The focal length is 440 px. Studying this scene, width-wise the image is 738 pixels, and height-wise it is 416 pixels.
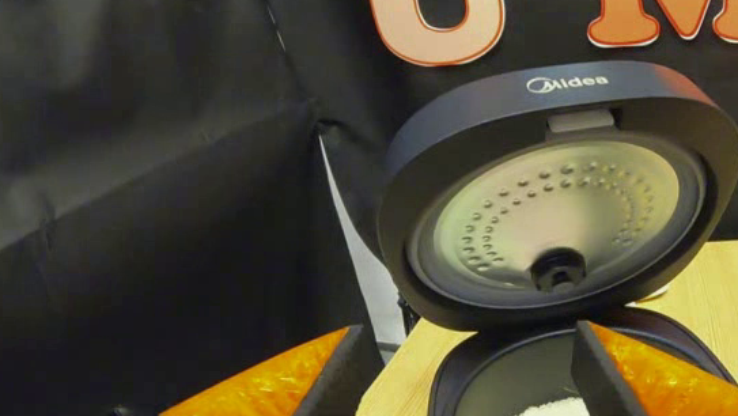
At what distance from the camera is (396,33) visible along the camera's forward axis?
32.29 inches

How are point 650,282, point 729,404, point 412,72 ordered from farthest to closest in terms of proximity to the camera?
point 412,72
point 650,282
point 729,404

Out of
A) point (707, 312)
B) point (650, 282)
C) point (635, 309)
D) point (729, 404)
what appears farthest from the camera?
point (707, 312)

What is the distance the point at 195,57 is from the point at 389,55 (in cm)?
41.1

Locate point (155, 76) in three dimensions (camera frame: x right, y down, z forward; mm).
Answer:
(-402, -249, 694)

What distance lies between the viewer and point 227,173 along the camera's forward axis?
83.4 cm

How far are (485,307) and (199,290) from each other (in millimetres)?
599

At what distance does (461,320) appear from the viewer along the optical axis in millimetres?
352

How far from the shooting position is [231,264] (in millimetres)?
846

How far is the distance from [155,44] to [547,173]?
0.751m

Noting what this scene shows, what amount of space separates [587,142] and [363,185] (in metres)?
0.934

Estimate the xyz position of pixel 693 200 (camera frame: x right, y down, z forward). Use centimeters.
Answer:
(20.0, 0.1, 21.5)

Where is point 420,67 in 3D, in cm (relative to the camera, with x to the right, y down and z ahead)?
(9.8, -32.1, 82.8)

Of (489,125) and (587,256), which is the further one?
(587,256)

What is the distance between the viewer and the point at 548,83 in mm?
177

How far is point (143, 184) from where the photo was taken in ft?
2.182

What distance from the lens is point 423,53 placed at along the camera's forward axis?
80.5cm

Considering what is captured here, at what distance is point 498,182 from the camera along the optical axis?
0.779ft

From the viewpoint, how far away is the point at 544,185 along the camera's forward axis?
0.782 ft

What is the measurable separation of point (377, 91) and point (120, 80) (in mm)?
570

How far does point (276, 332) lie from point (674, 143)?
95.3 cm

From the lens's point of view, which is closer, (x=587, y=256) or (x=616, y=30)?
(x=587, y=256)

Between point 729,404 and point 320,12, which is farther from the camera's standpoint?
point 320,12
